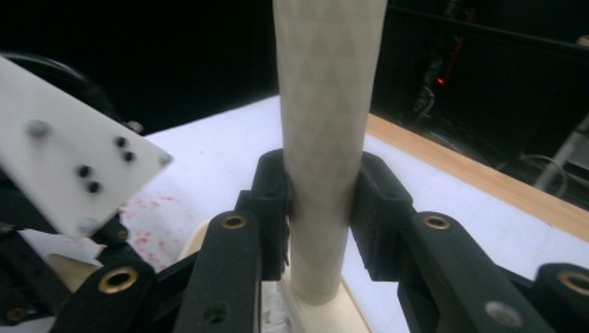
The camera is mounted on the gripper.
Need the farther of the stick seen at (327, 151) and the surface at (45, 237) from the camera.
The surface at (45, 237) is further away.

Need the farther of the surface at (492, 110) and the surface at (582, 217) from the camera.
The surface at (492, 110) is further away.

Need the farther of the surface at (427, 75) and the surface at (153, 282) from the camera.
The surface at (427, 75) is further away.

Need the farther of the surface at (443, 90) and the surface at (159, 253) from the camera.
The surface at (443, 90) is further away.

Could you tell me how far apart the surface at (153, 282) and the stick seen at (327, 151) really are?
Looks like 5.0 cm.

